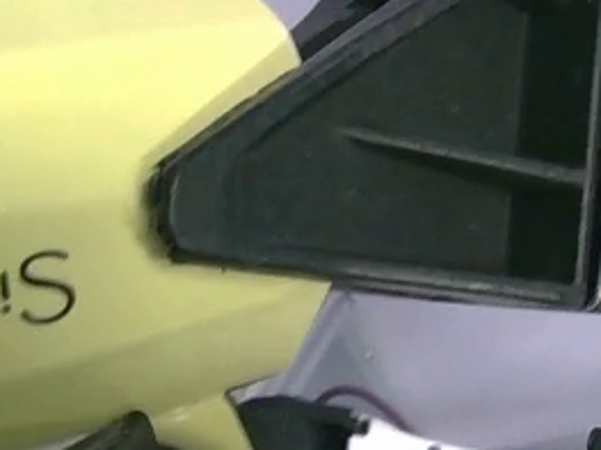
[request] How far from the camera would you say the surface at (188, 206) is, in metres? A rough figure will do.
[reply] 0.13m
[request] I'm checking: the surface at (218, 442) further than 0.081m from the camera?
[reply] yes
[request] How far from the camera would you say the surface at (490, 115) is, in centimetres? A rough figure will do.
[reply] 17cm
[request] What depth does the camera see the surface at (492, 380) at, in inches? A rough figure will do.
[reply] 31in
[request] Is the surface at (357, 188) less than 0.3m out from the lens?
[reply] yes
